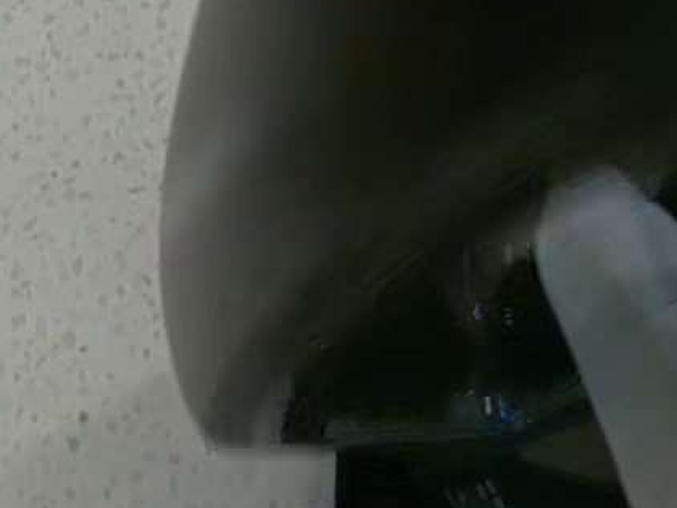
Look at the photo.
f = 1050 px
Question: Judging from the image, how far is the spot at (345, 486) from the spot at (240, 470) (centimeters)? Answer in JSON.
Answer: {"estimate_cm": 2.7}

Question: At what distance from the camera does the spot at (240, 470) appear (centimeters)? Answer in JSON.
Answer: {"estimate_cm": 27.3}

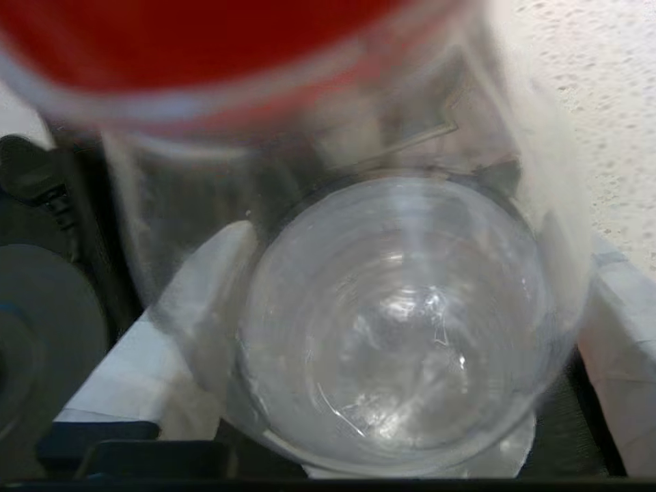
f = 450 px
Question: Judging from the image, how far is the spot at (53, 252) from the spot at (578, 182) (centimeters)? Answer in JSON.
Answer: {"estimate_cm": 29.4}

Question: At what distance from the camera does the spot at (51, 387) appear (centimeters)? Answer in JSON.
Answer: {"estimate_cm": 22.0}

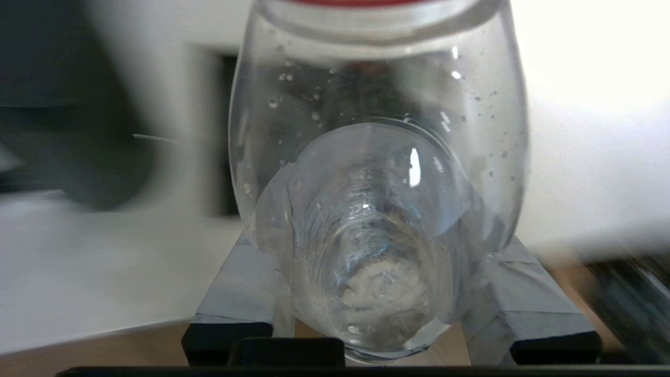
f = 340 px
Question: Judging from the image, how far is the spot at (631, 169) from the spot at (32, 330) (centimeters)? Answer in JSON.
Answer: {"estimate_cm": 98.0}

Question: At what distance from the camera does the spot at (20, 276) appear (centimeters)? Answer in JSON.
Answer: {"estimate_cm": 35.0}

